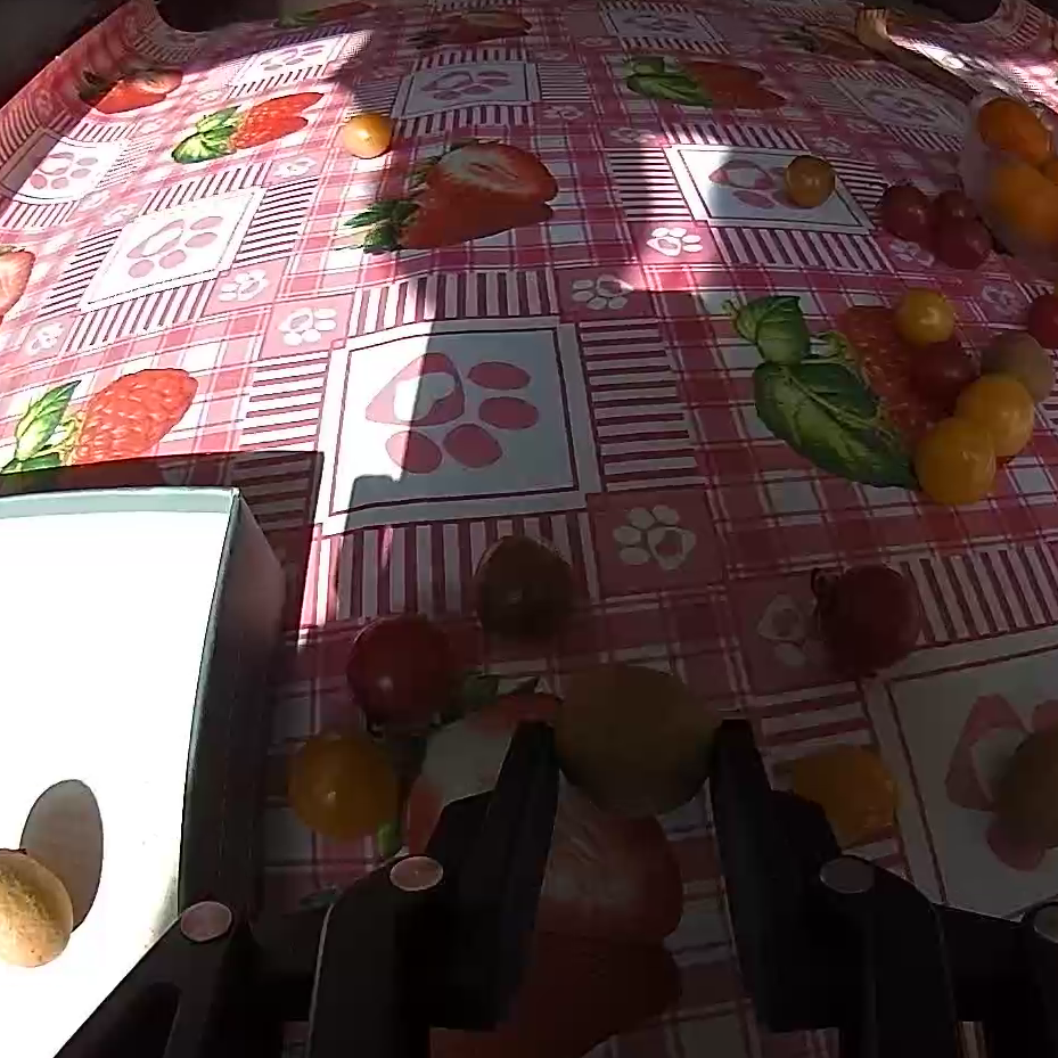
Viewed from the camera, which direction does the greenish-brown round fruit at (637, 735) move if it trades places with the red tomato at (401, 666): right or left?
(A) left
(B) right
(A) left
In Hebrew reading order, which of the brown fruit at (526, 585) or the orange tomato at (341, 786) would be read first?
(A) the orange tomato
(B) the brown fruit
(B) the brown fruit
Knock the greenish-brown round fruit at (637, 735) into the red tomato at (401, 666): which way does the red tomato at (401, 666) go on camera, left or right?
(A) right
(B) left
(B) left
